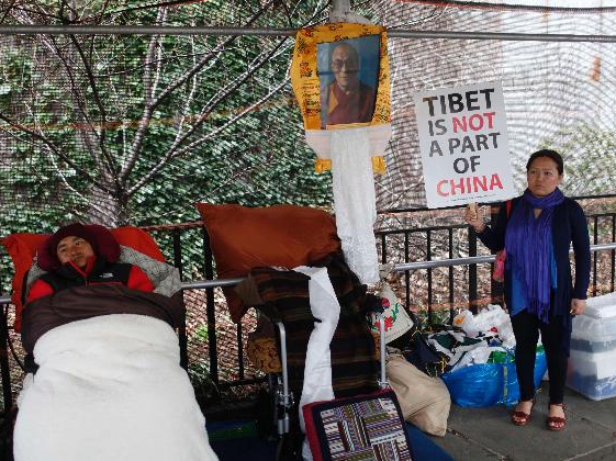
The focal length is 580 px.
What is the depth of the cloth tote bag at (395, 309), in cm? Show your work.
Opposite edges: (382, 283), (410, 330)
Actual span ≈ 29.0 cm
Apparent span = √((410 − 382)² + (330 − 283)²) = 55 px
Distance = focal length × actual span / apparent span = 580 × 29.0 / 55 = 305.8 cm
